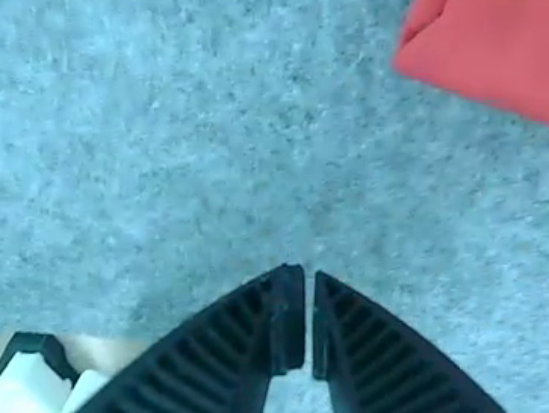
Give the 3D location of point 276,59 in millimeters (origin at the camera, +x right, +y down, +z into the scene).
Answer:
(0, -42, 194)

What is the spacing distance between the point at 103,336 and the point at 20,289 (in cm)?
3.3

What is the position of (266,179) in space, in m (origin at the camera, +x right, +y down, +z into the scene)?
(-0.002, -0.009, 0.215)

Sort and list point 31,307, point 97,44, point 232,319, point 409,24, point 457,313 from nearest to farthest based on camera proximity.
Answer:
point 232,319, point 409,24, point 97,44, point 457,313, point 31,307

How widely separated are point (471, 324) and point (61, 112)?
0.150m

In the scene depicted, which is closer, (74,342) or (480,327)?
(480,327)

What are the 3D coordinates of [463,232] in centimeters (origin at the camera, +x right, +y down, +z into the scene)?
(6.0, 0.8, 21.4)

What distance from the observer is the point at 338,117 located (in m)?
0.200

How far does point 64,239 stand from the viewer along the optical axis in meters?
0.241

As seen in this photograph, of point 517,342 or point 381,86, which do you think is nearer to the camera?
point 381,86

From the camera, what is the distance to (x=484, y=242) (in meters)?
0.214

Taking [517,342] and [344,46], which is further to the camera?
[517,342]

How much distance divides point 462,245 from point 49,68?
0.137 metres

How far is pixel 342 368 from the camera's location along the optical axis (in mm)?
108

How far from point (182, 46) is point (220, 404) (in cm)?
12.5

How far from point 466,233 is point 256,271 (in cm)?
7.2

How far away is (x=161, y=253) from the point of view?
23.7 centimetres

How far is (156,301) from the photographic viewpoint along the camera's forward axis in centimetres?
24.8

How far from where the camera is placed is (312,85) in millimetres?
197

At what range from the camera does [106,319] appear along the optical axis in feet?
0.840

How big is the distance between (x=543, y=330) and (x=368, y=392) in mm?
152

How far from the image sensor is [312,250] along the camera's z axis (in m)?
0.227

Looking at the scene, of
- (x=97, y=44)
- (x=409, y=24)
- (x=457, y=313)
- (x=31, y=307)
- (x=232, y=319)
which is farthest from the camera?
(x=31, y=307)
